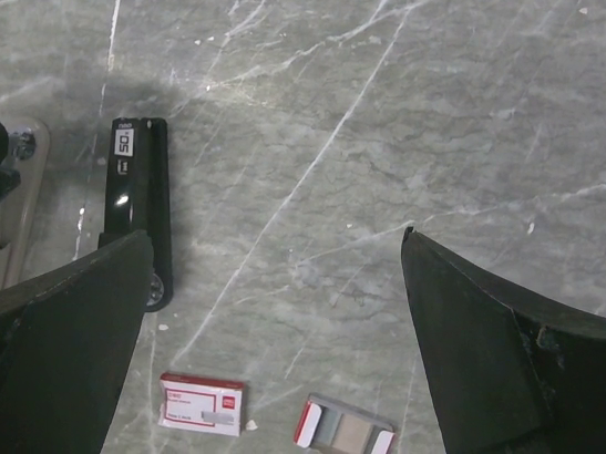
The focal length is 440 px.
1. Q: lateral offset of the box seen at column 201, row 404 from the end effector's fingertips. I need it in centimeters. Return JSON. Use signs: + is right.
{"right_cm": -6.6}
